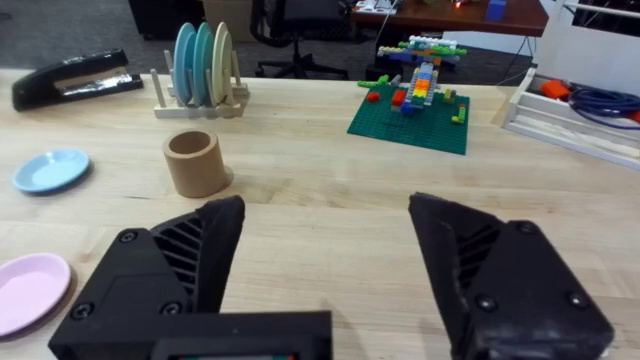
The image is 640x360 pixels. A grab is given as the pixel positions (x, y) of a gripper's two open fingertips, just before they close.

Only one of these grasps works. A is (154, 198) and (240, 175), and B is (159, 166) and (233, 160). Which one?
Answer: B

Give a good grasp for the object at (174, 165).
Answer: [[159, 173], [231, 155]]

